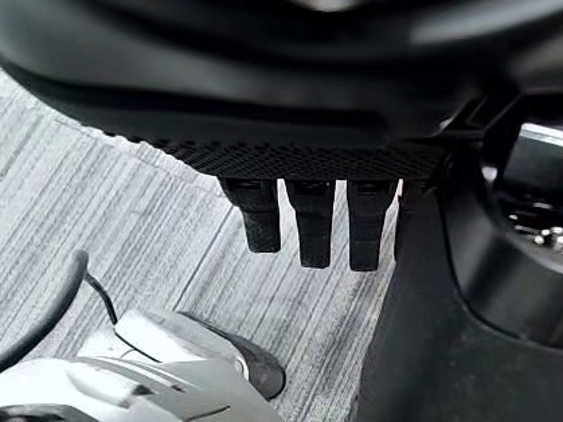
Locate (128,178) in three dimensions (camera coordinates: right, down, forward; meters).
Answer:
(-0.230, -0.047, 0.683)

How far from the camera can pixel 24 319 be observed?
0.625 m

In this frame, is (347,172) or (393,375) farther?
(347,172)

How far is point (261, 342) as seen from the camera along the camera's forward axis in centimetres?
57.1

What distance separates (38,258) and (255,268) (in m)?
0.311

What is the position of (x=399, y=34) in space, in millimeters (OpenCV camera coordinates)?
(13, -19, 44)

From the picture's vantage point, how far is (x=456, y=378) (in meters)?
0.054

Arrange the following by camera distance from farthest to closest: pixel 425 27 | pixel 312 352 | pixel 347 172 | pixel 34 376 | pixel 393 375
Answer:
pixel 312 352, pixel 34 376, pixel 347 172, pixel 393 375, pixel 425 27

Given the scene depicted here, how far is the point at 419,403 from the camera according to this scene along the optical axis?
0.060 metres

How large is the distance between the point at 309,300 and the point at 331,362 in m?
0.091

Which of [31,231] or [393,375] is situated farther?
[31,231]

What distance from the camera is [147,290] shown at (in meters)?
0.620

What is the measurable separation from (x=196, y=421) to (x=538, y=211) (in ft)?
0.324

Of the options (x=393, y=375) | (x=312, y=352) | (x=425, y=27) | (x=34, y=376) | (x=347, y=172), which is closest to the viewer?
(x=425, y=27)

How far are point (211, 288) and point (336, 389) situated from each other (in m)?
0.230

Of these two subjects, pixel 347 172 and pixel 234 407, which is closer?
pixel 347 172

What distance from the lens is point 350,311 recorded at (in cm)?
55.9

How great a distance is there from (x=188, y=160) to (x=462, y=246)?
0.063 meters

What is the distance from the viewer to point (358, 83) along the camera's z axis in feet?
0.161

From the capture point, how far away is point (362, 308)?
0.557 metres

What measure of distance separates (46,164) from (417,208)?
74.2 centimetres

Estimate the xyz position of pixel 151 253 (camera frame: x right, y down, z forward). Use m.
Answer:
(-0.189, 0.065, 0.639)

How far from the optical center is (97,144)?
27.82 inches
